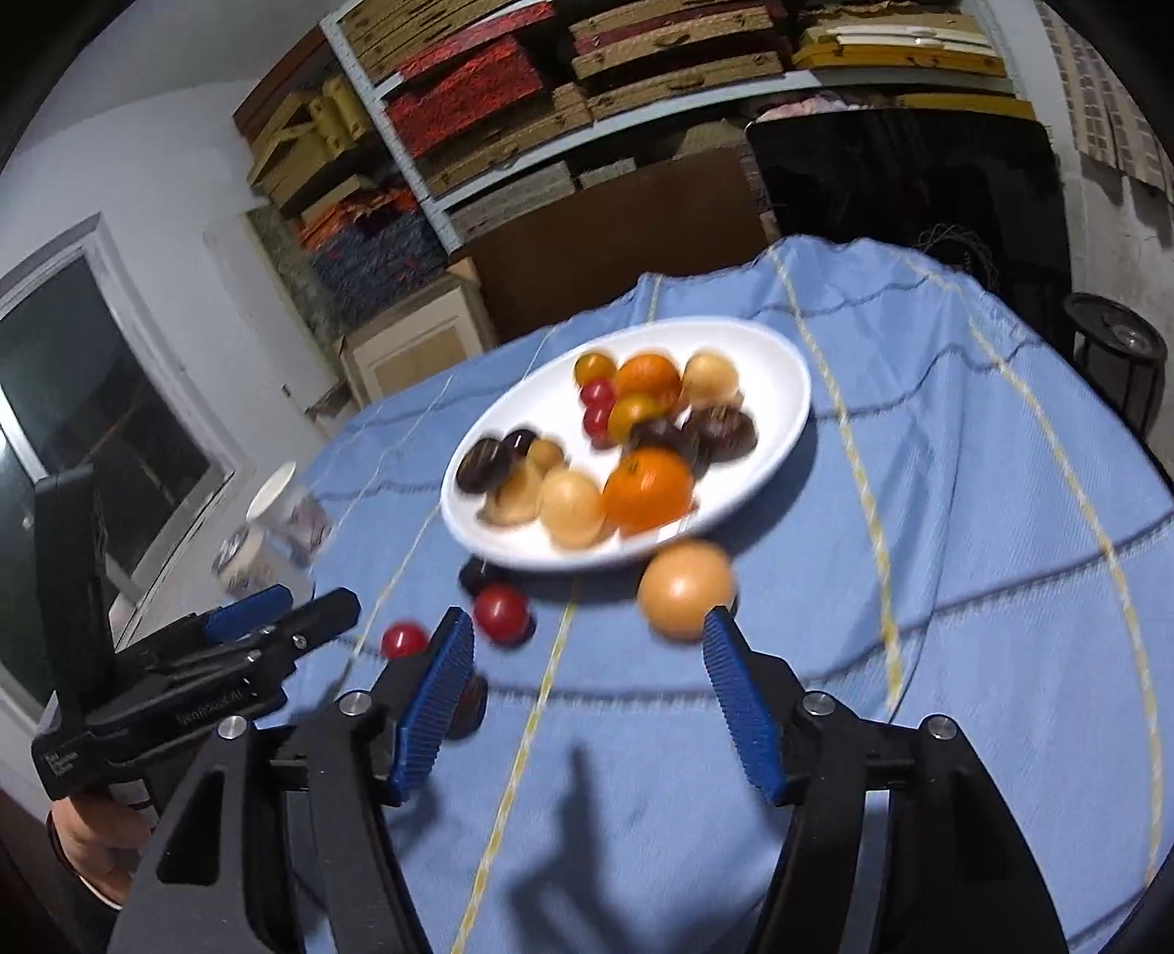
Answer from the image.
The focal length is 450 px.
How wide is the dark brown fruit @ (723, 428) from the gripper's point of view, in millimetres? It's about 36 mm across.
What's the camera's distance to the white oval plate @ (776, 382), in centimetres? Somewhere near 27.0 cm.
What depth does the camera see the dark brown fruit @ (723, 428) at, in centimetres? Roughly 24.2 cm from the viewpoint.
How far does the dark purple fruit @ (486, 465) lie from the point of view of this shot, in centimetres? The camera is 25.6 cm from the dark purple fruit @ (486, 465).
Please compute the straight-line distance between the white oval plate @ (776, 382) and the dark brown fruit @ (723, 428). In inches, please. It's about 2.6 in.
